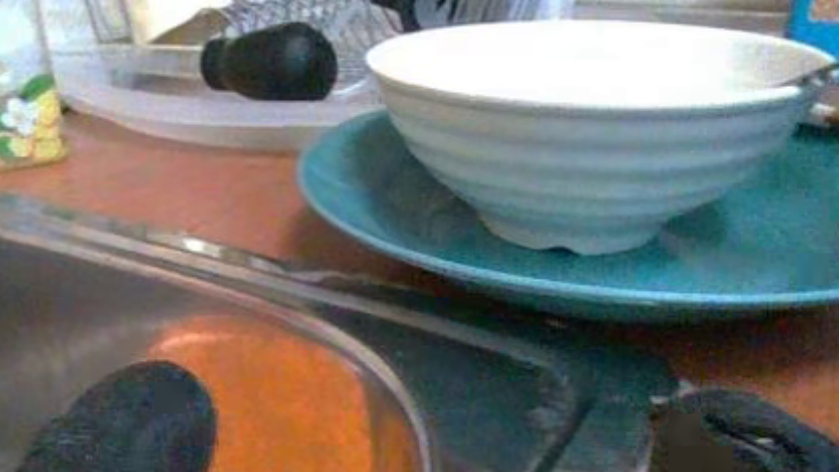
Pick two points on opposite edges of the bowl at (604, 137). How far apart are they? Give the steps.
Physical span: about 12.3 cm
Opposite edges: (404, 137), (787, 137)
Span in pixels = 787 - 404 = 383 px
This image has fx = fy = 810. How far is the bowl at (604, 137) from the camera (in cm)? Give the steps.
Distance from the camera = focal length * physical span / span in pixels = 810 * 12.3 / 383 = 26.0 cm
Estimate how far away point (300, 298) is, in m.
0.28
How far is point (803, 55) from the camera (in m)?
0.29
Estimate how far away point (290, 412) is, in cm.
29.3
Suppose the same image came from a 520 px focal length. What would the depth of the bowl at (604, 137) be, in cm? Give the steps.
Distance from the camera = focal length * physical span / span in pixels = 520 * 12.3 / 383 = 16.7 cm
